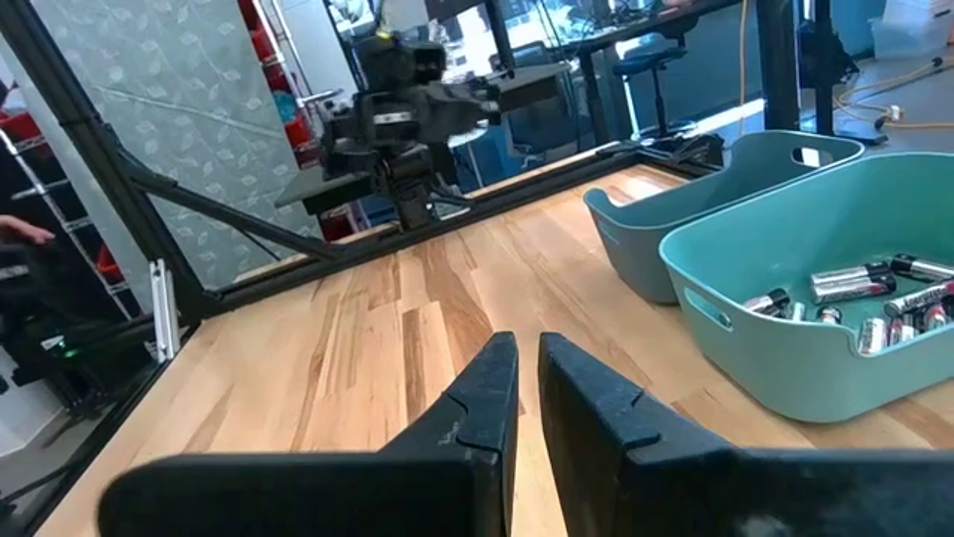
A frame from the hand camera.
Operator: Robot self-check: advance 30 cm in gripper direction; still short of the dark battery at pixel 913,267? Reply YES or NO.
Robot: NO.
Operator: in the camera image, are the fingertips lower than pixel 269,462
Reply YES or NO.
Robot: NO.
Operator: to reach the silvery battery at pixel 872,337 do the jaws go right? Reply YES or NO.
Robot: YES.
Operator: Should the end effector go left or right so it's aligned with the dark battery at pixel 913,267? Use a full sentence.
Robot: To center on the dark battery at pixel 913,267, the arm must translate right.
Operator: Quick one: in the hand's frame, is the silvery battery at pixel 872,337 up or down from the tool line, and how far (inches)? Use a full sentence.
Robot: In the gripper's own frame, the vertical correction needed to align with the silvery battery at pixel 872,337 is 3.3 in down.
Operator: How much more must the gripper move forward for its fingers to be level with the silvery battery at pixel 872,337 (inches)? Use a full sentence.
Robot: Measured along the approach axis, the fingertips are short of the silvery battery at pixel 872,337 by 6.3 in.
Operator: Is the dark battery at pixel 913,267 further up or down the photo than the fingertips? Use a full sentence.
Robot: In the photo, the dark battery at pixel 913,267 appears further up.
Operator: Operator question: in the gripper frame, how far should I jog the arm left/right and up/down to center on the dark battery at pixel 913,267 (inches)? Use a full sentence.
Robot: In the gripper frame, pointing the fingers straight at the dark battery at pixel 913,267 calls for a shift of 11.4 in right and 2.4 in down.
